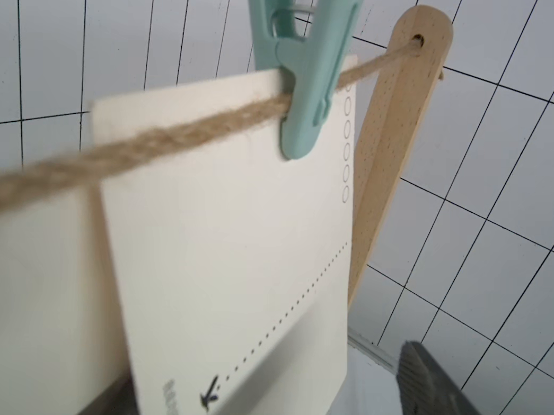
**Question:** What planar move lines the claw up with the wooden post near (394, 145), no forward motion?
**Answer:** Right: 63 mm, up: 5 mm.

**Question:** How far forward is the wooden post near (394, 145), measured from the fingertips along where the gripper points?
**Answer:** Approx. 113 mm.

